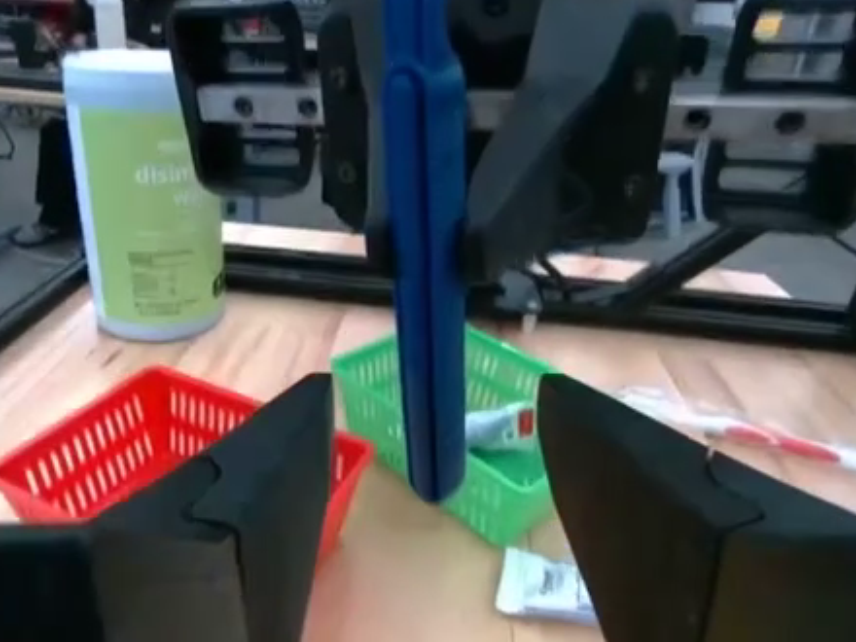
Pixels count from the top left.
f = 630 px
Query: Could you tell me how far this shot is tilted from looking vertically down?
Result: about 62 degrees
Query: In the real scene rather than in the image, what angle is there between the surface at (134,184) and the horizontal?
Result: about 88 degrees
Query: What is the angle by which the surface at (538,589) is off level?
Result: about 15 degrees
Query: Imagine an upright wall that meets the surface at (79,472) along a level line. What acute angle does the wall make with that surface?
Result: about 13 degrees
